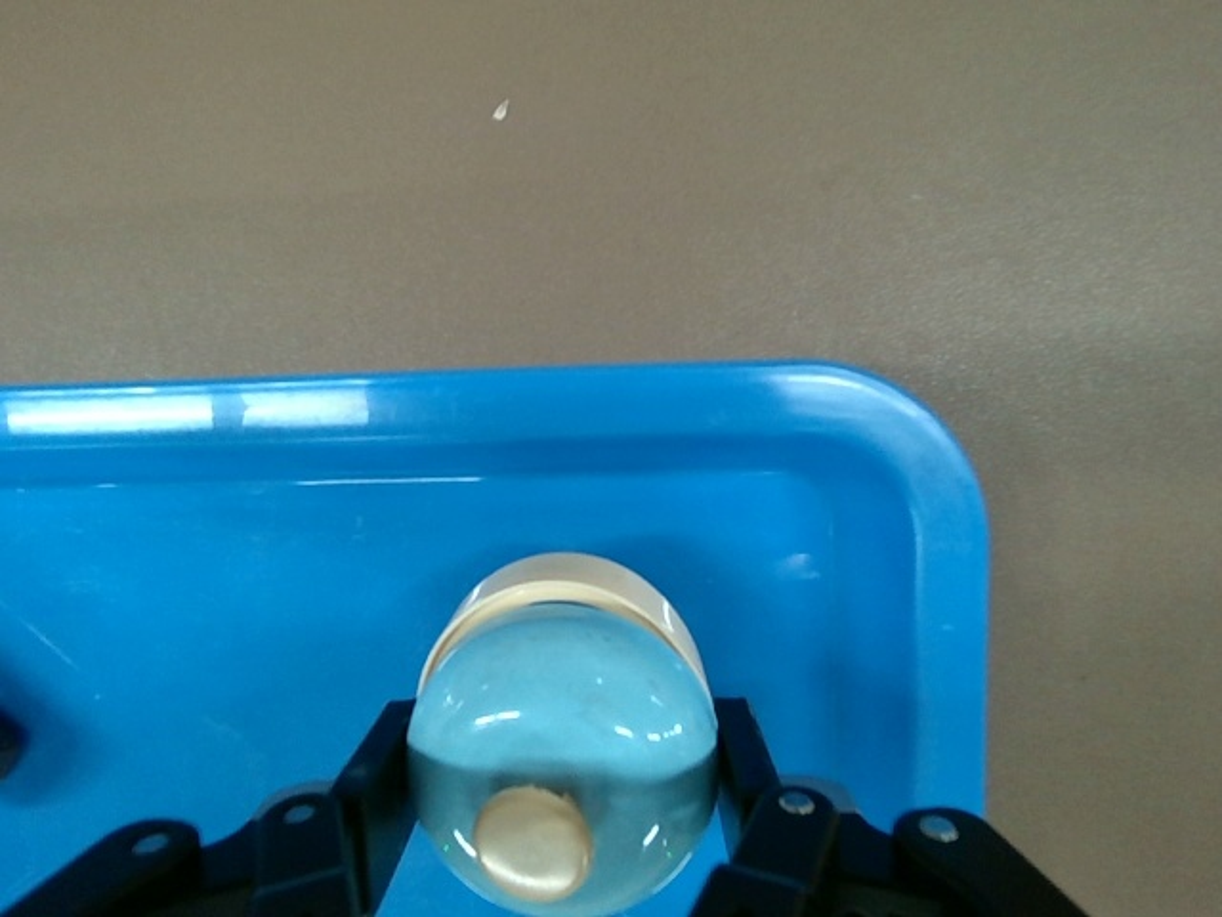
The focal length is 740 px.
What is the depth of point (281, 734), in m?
0.190
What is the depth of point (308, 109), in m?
0.177
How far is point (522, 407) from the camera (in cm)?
14.4
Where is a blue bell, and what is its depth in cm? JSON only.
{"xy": [562, 738], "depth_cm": 12.2}
